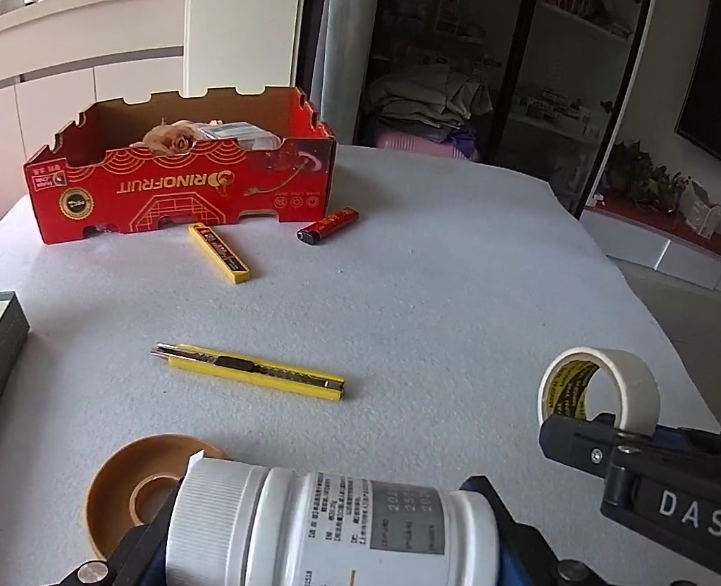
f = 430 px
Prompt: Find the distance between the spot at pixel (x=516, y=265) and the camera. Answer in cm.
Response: 42.7cm

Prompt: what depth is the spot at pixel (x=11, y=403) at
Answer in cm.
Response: 20.5cm

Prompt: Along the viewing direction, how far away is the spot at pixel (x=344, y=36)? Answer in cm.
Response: 81.6cm

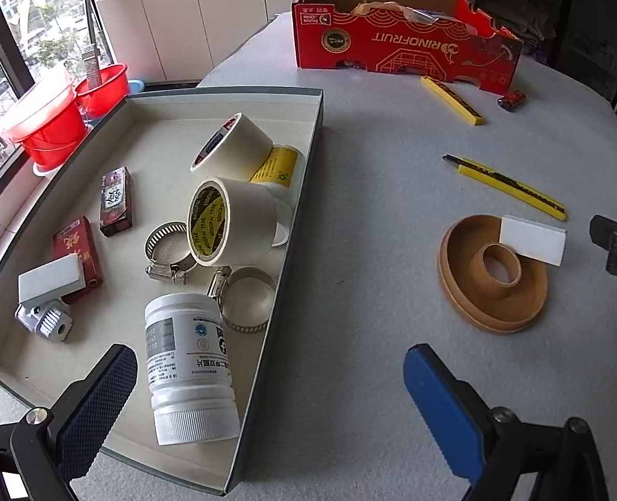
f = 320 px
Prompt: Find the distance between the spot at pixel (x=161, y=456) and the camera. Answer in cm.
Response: 12.8cm

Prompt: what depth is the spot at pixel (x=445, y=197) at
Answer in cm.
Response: 23.0cm

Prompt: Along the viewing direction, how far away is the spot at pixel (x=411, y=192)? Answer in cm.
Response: 23.2cm

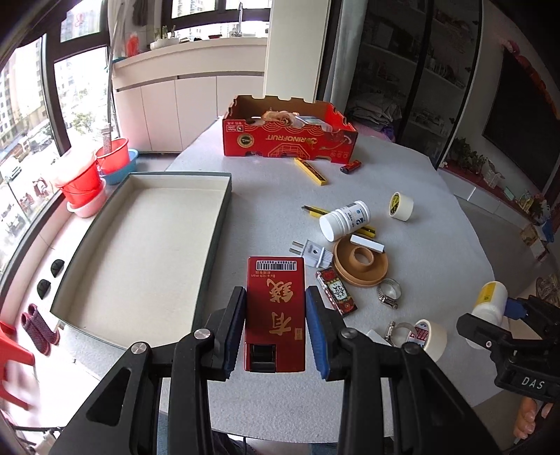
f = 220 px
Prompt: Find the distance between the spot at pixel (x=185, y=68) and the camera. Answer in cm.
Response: 89.8cm

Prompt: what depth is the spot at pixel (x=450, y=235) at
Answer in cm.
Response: 35.1cm

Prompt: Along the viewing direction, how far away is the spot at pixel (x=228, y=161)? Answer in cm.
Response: 43.3cm

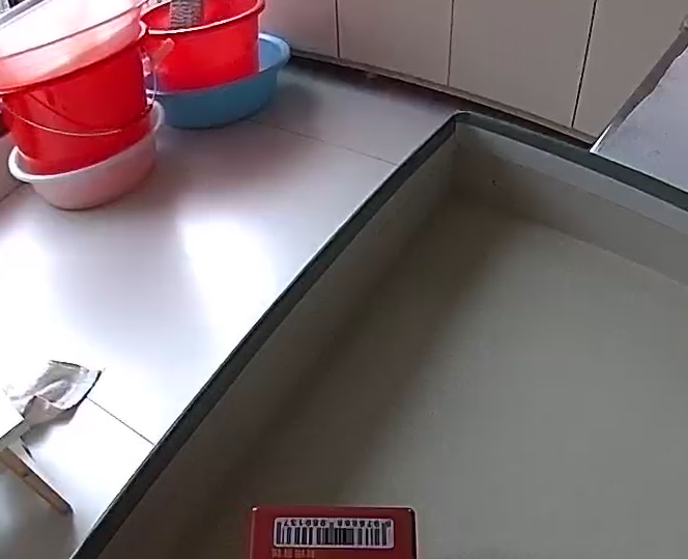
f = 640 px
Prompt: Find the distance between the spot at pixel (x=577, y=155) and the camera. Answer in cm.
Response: 21.2cm

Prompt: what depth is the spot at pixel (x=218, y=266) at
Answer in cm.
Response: 105.6cm

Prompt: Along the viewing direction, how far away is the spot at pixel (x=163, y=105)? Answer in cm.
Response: 134.7cm

